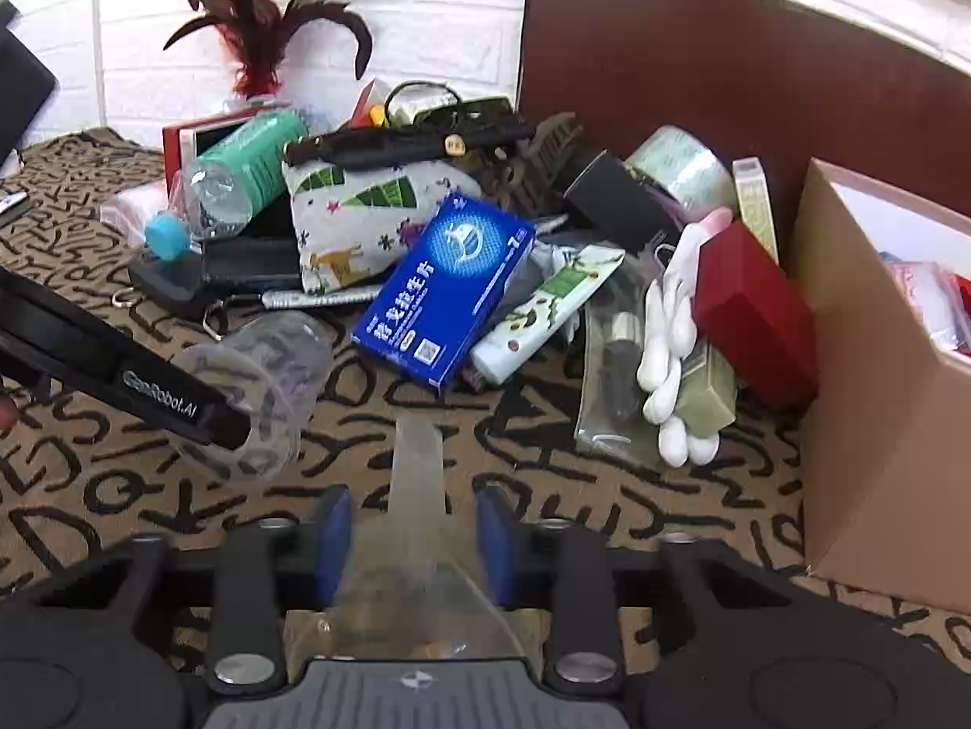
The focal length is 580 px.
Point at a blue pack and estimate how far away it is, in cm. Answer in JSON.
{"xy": [441, 292], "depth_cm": 31.4}
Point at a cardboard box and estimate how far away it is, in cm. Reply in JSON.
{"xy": [912, 433], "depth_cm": 15.2}
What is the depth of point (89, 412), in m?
0.276
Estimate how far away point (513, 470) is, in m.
0.260
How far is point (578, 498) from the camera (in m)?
0.245
